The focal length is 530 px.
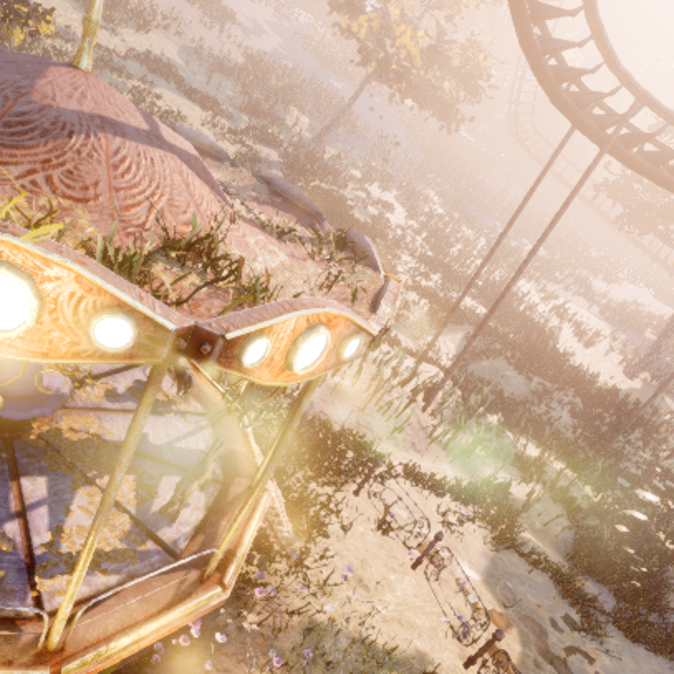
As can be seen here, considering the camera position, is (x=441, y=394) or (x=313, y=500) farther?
(x=441, y=394)

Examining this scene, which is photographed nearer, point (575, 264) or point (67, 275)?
point (67, 275)

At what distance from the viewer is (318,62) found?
189 ft

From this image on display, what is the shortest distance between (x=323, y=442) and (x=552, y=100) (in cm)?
1033

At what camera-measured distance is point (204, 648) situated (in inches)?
271

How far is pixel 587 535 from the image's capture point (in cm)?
1572

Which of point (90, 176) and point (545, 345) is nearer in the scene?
point (90, 176)

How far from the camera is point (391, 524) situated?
11.2 meters

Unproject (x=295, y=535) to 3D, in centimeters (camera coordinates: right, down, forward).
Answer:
(-76, 353, 905)

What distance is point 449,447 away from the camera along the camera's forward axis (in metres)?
16.2

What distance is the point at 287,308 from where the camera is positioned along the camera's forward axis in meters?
3.47

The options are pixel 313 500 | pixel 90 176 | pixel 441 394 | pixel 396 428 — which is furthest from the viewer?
pixel 441 394

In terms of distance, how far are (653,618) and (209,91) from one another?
35.7 m

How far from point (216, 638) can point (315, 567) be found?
240 cm

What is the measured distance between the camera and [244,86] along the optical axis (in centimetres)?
3928

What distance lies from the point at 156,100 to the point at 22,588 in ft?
99.3

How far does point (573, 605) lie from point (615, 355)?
2784 cm

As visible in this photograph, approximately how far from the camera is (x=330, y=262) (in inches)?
245

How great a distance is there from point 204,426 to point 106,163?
203 inches

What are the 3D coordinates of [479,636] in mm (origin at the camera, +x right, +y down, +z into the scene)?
(2264, 4888, 8536)

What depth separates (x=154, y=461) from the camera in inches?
288

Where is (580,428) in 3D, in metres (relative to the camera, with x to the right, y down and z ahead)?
(9.81, 3.89, 23.11)

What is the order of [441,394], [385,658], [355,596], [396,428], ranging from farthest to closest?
[441,394]
[396,428]
[355,596]
[385,658]
